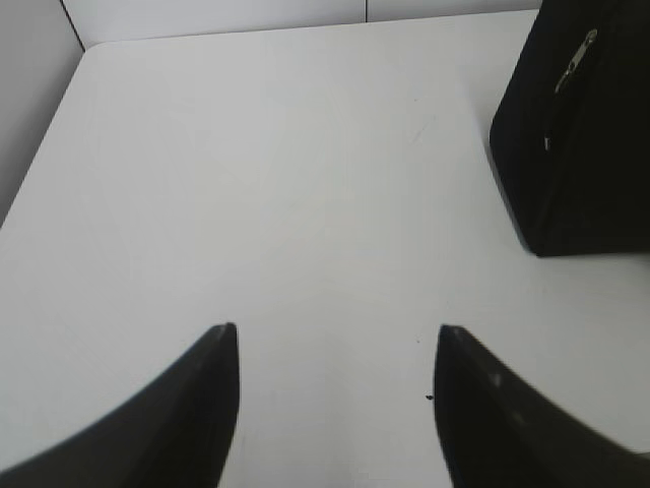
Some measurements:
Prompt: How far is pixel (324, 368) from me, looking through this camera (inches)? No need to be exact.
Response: 14 in

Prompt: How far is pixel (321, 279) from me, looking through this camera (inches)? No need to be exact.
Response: 16 in

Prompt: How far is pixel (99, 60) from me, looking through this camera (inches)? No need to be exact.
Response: 25 in

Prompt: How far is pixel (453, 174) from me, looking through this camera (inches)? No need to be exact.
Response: 18 in

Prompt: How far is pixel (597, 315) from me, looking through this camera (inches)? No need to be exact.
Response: 15 in

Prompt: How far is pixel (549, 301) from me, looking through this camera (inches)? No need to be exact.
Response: 15 in

